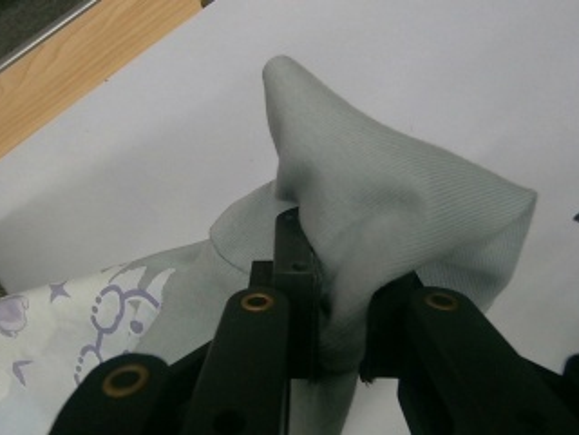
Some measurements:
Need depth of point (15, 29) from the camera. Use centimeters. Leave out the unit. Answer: 115.7
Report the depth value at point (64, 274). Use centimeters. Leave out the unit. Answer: 33.8
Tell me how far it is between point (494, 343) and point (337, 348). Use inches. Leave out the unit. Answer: 1.5
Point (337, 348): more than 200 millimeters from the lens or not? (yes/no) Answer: No
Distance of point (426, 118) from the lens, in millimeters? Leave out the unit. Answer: 349
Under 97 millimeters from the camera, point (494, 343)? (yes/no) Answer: Yes
